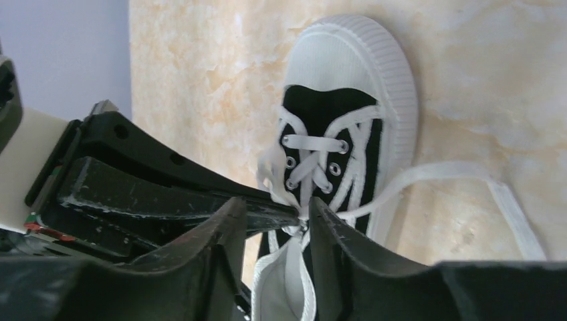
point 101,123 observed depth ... 143 mm.
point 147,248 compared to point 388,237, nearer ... Point 147,248.
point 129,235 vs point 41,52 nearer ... Point 129,235.
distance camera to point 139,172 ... 152 mm.
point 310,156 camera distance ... 197 mm.
